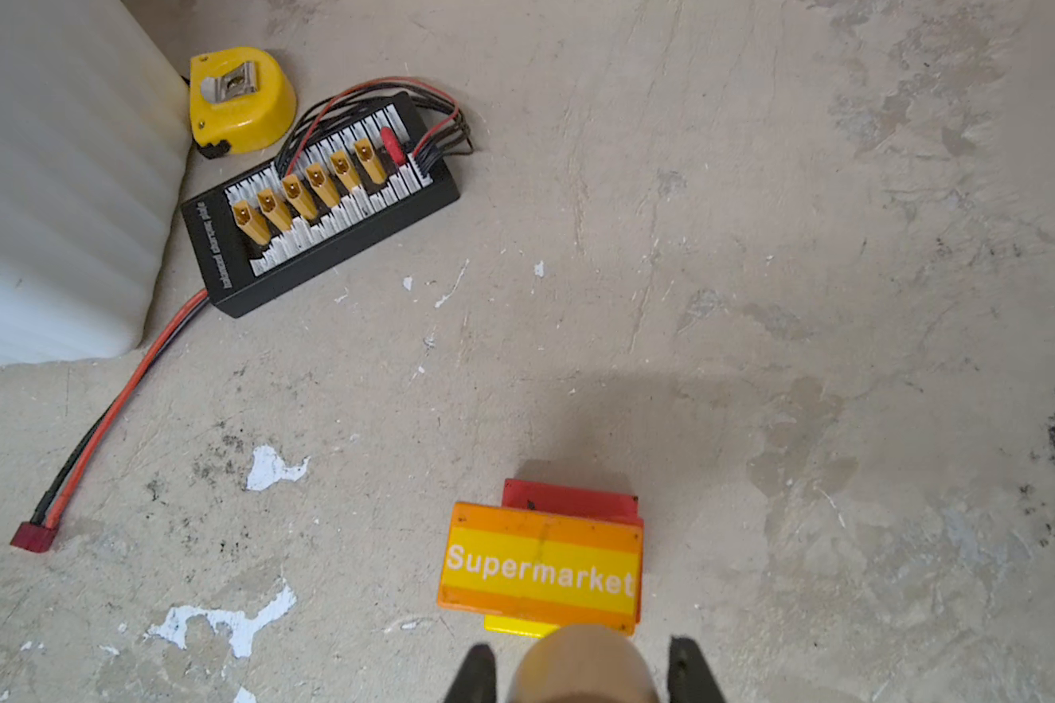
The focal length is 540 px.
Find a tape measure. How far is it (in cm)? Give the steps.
Position in the image: (240, 102)
Edge pixels: (242, 46), (245, 152)
Size in pixels = sqrt((245 - 242)^2 + (152 - 46)^2) = 106 px
True size ≈ 6.0 cm
Depth = focal length * true size / size in pixels = 540 * 6.0 / 106 = 30.6 cm
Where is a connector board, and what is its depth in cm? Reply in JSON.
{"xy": [316, 221], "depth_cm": 29.2}
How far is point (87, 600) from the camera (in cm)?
25.3
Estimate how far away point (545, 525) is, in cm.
16.0
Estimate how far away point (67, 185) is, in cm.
24.2
